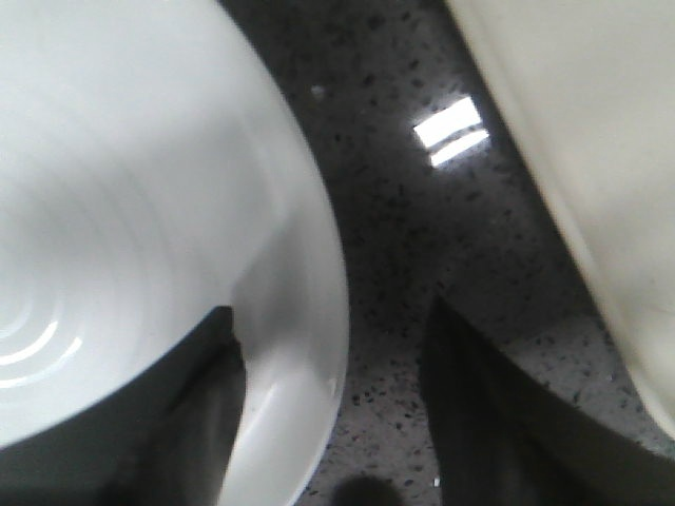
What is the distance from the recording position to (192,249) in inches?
4.57

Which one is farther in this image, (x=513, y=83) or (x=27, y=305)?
(x=27, y=305)

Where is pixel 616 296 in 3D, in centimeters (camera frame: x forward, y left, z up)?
(11.6, -6.2, -1.5)

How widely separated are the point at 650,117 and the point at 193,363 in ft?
0.326

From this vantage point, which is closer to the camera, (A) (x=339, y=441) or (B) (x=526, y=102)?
(B) (x=526, y=102)

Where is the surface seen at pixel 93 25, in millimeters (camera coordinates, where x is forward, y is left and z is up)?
(102, 48, 40)

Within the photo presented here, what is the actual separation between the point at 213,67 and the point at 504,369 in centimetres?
7.9

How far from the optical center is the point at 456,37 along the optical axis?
0.101 m

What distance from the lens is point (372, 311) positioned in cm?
12.2

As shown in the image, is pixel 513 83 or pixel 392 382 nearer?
pixel 513 83

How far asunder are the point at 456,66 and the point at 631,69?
3.3 centimetres

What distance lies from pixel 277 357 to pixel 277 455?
30 millimetres

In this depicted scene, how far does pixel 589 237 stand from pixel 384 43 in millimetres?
60

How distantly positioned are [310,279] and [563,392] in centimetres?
6.8

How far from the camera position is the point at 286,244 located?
0.378 feet

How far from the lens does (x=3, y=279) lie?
120 mm

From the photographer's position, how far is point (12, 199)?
0.375ft

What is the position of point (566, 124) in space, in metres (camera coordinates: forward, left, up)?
(0.103, -0.045, 0.021)

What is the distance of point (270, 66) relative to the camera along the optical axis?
4.16 inches

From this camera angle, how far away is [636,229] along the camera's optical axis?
0.111 meters

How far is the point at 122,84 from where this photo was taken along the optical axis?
106 millimetres
